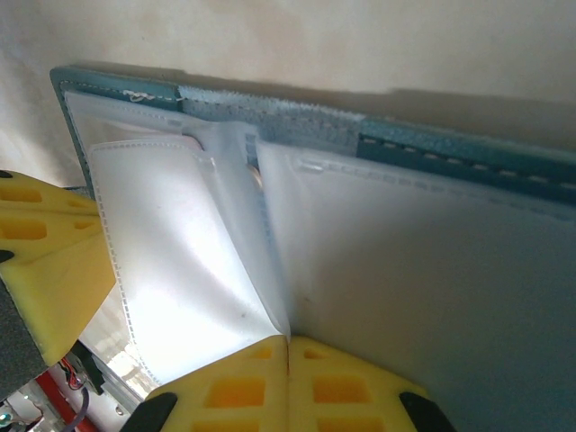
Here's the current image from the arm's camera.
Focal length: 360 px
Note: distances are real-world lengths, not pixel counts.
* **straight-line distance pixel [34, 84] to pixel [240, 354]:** 11.8 cm.
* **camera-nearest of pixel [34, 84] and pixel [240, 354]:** Pixel [240, 354].
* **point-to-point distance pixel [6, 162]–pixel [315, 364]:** 20.6 cm.
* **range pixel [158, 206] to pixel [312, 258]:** 4.2 cm.
